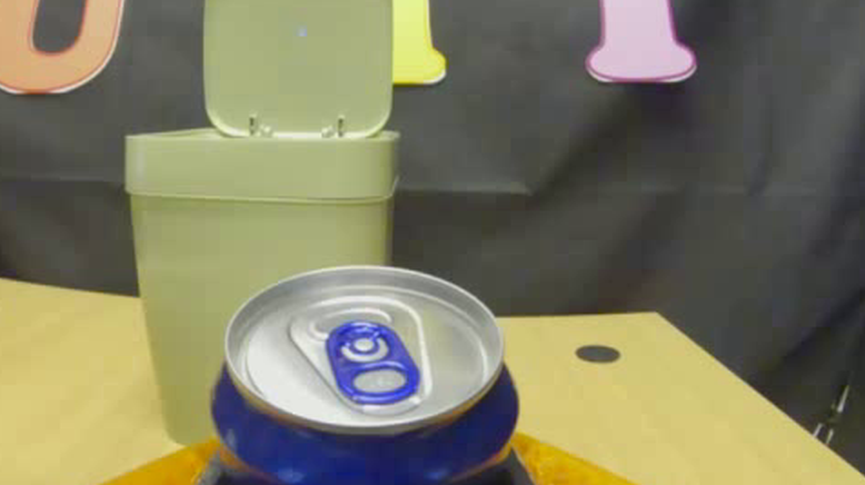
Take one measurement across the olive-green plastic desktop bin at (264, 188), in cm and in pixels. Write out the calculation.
Real span ≈ 18.6 cm
Edge pixels: (132, 204), (392, 196)
Apparent span = sqrt((392 - 132)^2 + (204 - 196)^2) = 260 px
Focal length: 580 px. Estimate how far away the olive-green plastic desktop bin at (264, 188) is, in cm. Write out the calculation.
Depth = focal length * real span / apparent span = 580 * 18.6 / 260 = 41.5 cm
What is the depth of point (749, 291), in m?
0.764
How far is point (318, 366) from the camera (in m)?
0.104
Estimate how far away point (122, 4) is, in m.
0.848
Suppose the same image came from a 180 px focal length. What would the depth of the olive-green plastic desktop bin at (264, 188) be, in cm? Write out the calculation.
Depth = focal length * real span / apparent span = 180 * 18.6 / 260 = 12.9 cm
